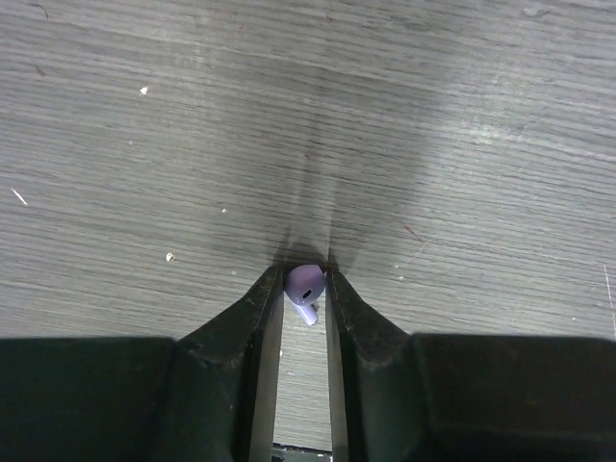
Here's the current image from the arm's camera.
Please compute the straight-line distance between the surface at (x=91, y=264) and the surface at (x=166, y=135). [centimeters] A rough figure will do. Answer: They're about 7cm apart.
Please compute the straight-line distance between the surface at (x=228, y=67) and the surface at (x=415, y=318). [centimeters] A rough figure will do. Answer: They're about 12cm apart.
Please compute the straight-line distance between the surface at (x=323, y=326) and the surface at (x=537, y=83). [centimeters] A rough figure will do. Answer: They're about 12cm apart.
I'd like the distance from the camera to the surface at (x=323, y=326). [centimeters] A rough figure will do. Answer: The depth is 17cm.
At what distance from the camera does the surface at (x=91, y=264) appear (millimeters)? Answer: It's about 155mm away.
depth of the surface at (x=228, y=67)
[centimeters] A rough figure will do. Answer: Looks like 10cm.
